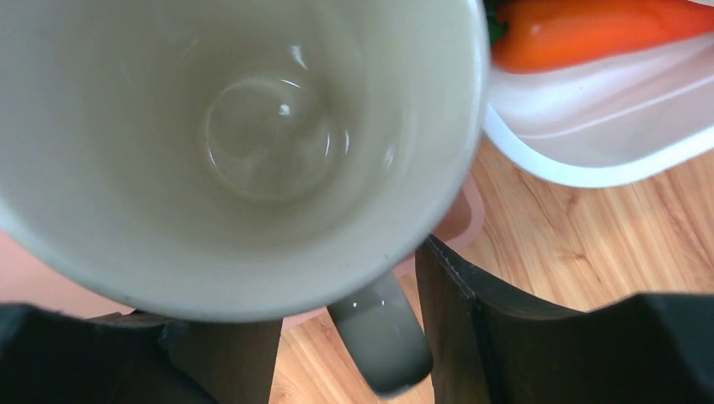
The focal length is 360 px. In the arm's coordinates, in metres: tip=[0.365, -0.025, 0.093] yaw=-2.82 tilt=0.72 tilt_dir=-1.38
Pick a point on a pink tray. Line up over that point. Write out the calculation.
Pink tray: at (33, 285)
Going straight down, the gripper lands at: (331, 209)
Error right in the picture ≈ -0.173 m
Error up in the picture ≈ -0.039 m
Picture right, in the arm's axes = (cos(yaw), sin(yaw)) = (cos(-2.82), sin(-2.82)) = (-0.949, -0.316)
Picture up, in the arm's axes = (-sin(yaw), cos(yaw)) = (0.316, -0.949)
Move = error right · picture right + error up · picture up = -0.173 · (-0.949, -0.316) + (-0.039) · (0.316, -0.949) = (0.152, 0.092) m
Goal = tip + move = (0.365, -0.025) + (0.152, 0.092) = (0.517, 0.067) m
Length of the move = √(0.152² + 0.092²) = 0.178 m
Lined up before moving (within 0.02 m)? 0.178 ≥ 0.02, so no
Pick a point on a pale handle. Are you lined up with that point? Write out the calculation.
Pale handle: at (400, 362)
Going straight down, the gripper lands at: (331, 209)
Error right in the picture ≈ 0.013 m
Error up in the picture ≈ -0.017 m
Picture right, in the arm's axes = (cos(yaw), sin(yaw)) = (cos(-2.82), sin(-2.82)) = (-0.949, -0.316)
Picture up, in the arm's axes = (-sin(yaw), cos(yaw)) = (0.316, -0.949)
Move = error right · picture right + error up · picture up = 0.013 · (-0.949, -0.316) + (-0.017) · (0.316, -0.949) = (-0.018, 0.012) m
Goal = tip + move = (0.365, -0.025) + (-0.018, 0.012) = (0.347, -0.013) m
Length of the move = √((-0.018)² + 0.012²) = 0.022 m
Lined up (within 0.02 m)? 0.022 ≥ 0.02, so no
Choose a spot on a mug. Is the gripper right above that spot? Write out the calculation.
Mug: at (239, 138)
Going straight down, the gripper lands at: (331, 209)
Error right in the picture ≈ -0.049 m
Error up in the picture ≈ 0.044 m
Picture right, in the arm's axes = (cos(yaw), sin(yaw)) = (cos(-2.82), sin(-2.82)) = (-0.949, -0.316)
Picture up, in the arm's axes = (-sin(yaw), cos(yaw)) = (0.316, -0.949)
Move = error right · picture right + error up · picture up = -0.049 · (-0.949, -0.316) + 0.044 · (0.316, -0.949) = (0.060, -0.026) m
Goal = tip + move = (0.365, -0.025) + (0.060, -0.026) = (0.425, -0.051) m
Length of the move = √(0.060² + (-0.026)²) = 0.065 m
Lined up (within 0.02 m)? 0.065 ≥ 0.02, so no
